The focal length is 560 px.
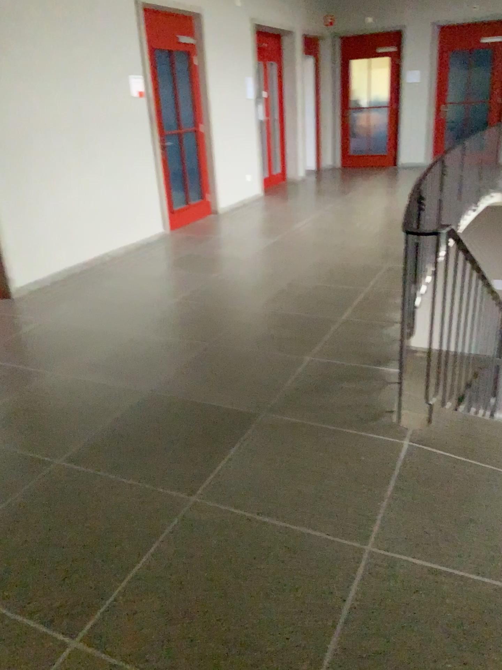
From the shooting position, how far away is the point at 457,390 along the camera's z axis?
2822 millimetres

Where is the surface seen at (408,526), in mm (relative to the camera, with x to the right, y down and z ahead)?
(554, 695, 1956)

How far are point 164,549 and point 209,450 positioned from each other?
1.94ft

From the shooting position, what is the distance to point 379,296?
13.8ft

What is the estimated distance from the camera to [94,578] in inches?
71.2

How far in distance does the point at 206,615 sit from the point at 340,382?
5.10 ft

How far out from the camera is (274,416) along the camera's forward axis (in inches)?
106

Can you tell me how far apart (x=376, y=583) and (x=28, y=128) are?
4.50 metres

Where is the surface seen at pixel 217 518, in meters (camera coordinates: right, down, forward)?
(-0.12, 0.70, 2.06)

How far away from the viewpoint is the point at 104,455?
2.45m

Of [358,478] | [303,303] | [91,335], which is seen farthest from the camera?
[303,303]

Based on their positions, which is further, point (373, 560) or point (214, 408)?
point (214, 408)

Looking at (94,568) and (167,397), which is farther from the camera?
(167,397)

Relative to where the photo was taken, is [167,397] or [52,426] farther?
[167,397]

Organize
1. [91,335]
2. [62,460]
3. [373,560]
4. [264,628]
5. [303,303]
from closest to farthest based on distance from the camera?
1. [264,628]
2. [373,560]
3. [62,460]
4. [91,335]
5. [303,303]

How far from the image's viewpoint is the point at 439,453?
7.70ft

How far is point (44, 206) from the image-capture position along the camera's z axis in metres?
4.90

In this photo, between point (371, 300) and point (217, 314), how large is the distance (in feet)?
3.75

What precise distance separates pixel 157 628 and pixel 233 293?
9.93 ft

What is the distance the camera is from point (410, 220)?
10.7 ft

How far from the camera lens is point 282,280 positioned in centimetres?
466

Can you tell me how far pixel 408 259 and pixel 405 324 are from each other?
0.37 metres

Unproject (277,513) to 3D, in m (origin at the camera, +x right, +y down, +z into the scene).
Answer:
(0.10, 0.69, 2.07)
